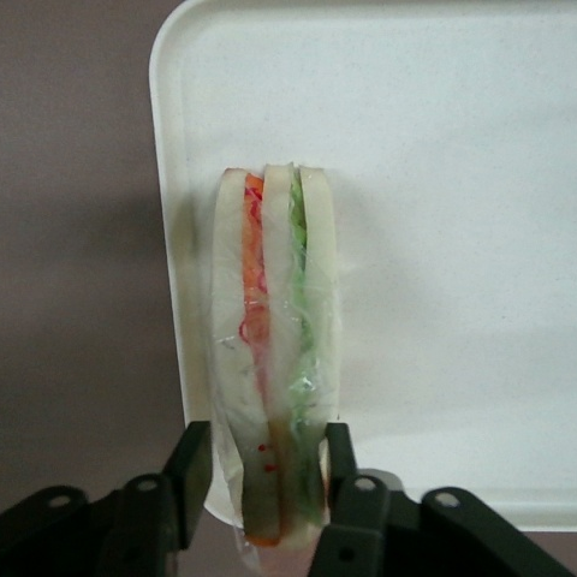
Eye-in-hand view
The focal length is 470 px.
Operator: What's the offset between my fingertips and the sandwich seen at x=274, y=361, per axis of my own frame? Give it in cm. Answer in JSON. Use signs: + is left and up and forward.
Robot: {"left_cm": 0, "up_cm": 3, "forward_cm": -1}
